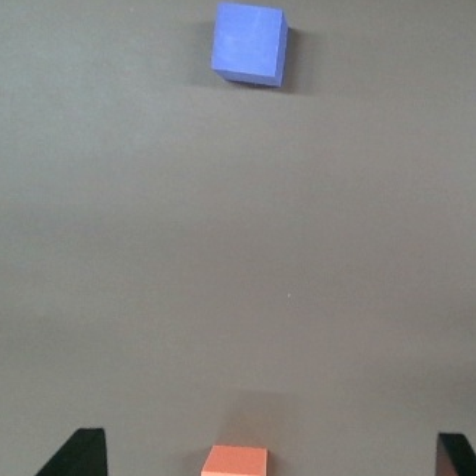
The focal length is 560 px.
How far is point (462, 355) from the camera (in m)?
0.589
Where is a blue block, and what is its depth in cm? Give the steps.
Position in the image: (249, 35)
Endpoints: (245, 82), (253, 5)
Size in pixels = sqrt((253 - 245)^2 + (82 - 5)^2) = 77 px
True size ≈ 6.6 cm
Distance = focal length * true size / size in pixels = 560 * 6.6 / 77 = 48.0 cm
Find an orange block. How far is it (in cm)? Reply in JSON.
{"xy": [233, 475], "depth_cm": 56.1}
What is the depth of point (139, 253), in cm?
59.0
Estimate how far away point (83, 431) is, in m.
0.153
